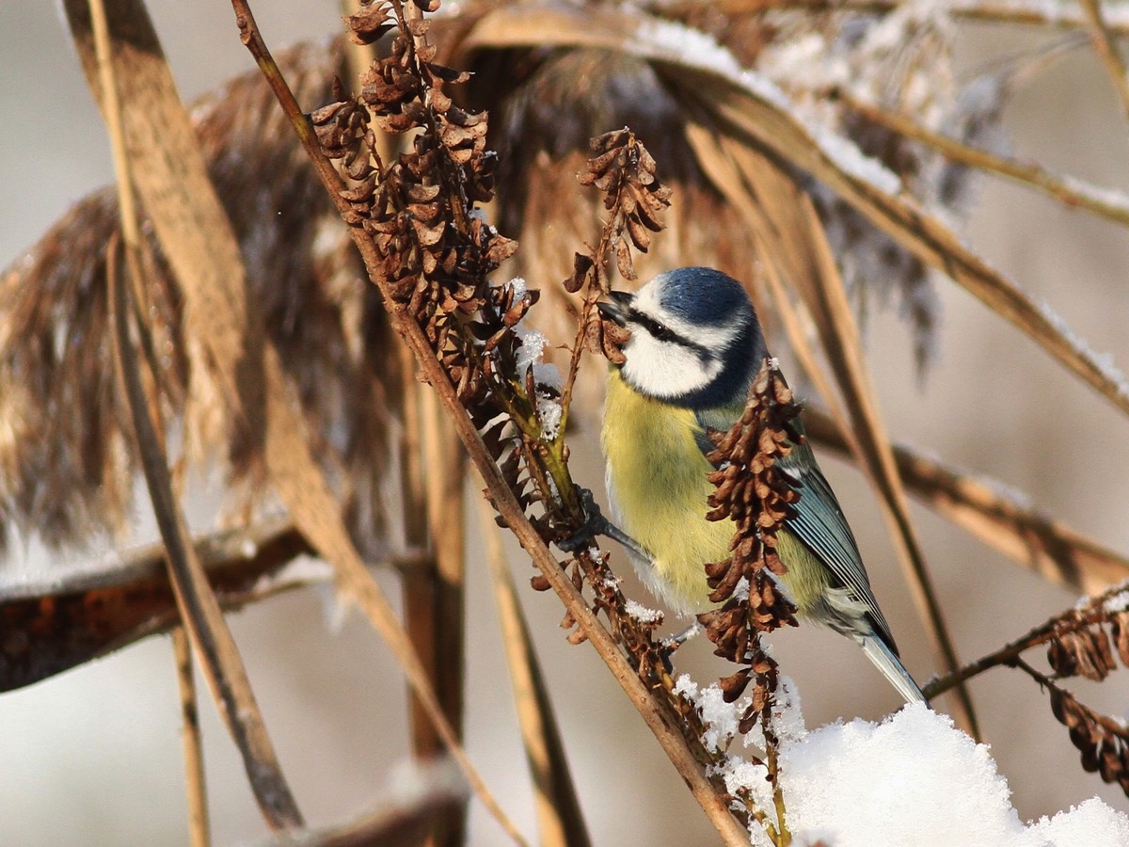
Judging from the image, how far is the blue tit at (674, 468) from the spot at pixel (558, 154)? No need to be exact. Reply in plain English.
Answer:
The blue tit at (674, 468) and the spot at pixel (558, 154) are 9 centimetres apart.
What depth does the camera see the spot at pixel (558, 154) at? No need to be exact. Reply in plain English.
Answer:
The spot at pixel (558, 154) lies at roughly 40 centimetres from the camera.
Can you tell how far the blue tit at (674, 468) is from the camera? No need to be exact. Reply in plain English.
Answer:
The blue tit at (674, 468) sits 36 centimetres from the camera.
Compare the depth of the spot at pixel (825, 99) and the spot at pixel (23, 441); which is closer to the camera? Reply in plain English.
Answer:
Weighing the spot at pixel (825, 99) against the spot at pixel (23, 441) for camera distance, the nearer is the spot at pixel (23, 441).
